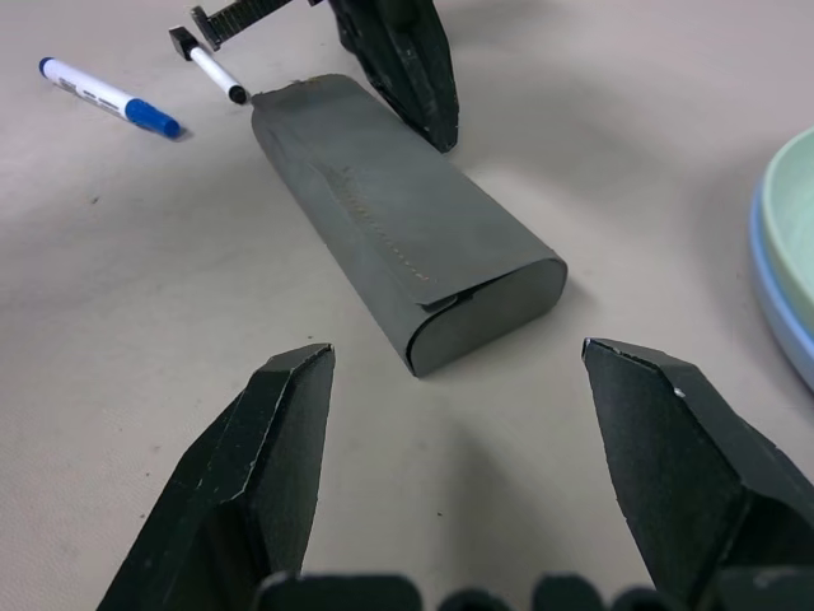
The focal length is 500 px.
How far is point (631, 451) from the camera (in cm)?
8.4
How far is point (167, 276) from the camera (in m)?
0.201
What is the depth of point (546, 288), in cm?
16.3
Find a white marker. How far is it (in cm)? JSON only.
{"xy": [66, 77], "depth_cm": 29.2}
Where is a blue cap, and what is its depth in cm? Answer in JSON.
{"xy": [145, 115], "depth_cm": 26.9}
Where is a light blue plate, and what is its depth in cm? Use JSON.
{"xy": [795, 340], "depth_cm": 14.4}
